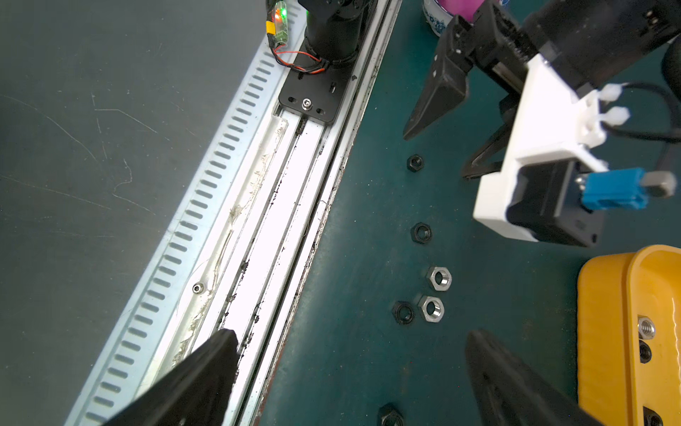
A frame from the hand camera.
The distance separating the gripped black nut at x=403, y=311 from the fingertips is 7.4 inches.
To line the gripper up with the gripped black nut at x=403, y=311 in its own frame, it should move 2.4 inches right and 4.9 inches down.
